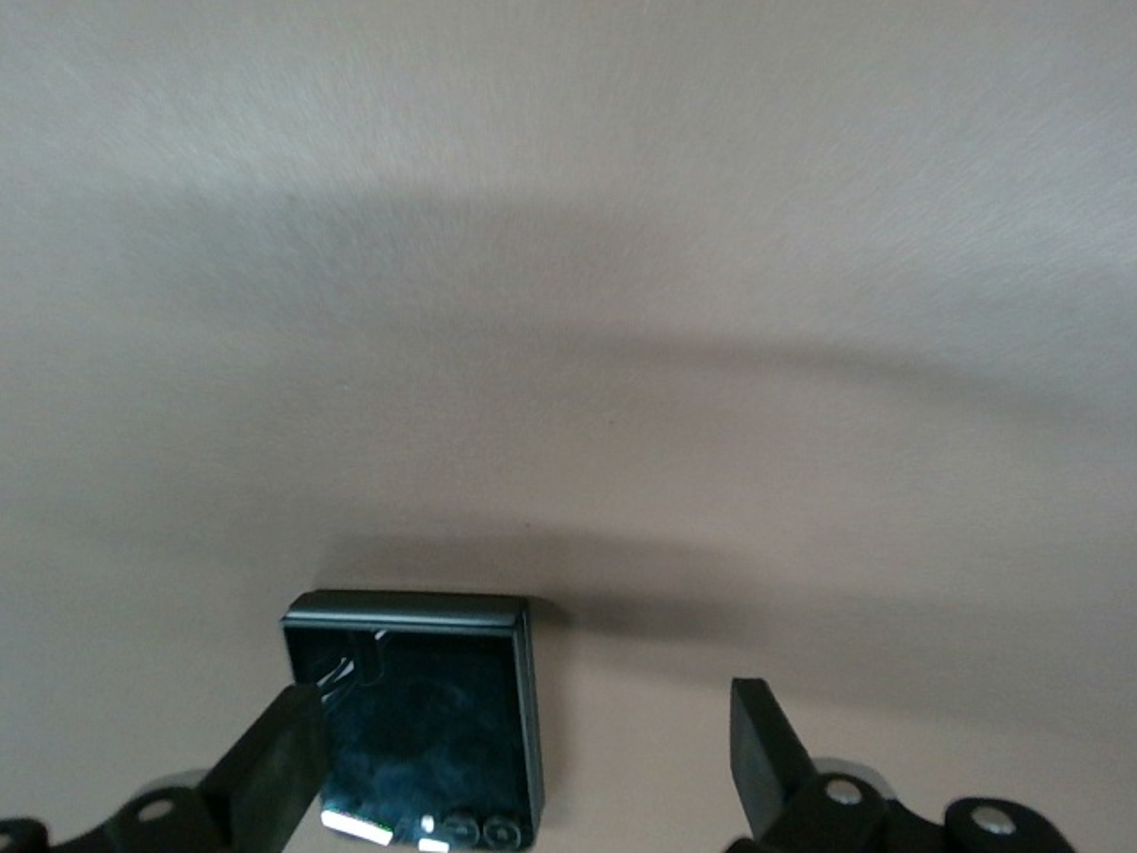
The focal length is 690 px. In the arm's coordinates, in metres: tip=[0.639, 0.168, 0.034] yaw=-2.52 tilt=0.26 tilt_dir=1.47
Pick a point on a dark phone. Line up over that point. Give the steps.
Dark phone: at (427, 711)
Going straight down, the gripper lands at: (563, 606)
Gap right in the picture ≈ -0.039 m
Gap up in the picture ≈ -0.030 m
Picture right, in the arm's axes = (cos(yaw), sin(yaw)) = (cos(-2.52), sin(-2.52)) = (-0.813, -0.582)
Picture up, in the arm's axes = (-sin(yaw), cos(yaw)) = (0.582, -0.813)
Move = gap right × picture right + gap up × picture up = -0.039 × (-0.813, -0.582) + (-0.030) × (0.582, -0.813) = (0.014, 0.047) m
Goal = tip + move = (0.639, 0.168) + (0.014, 0.047) = (0.653, 0.215) m
Length of the move = √(0.014² + 0.047²) = 0.049 m
Lined up before the move (within 0.02 m)? 0.049 ≥ 0.02, so no
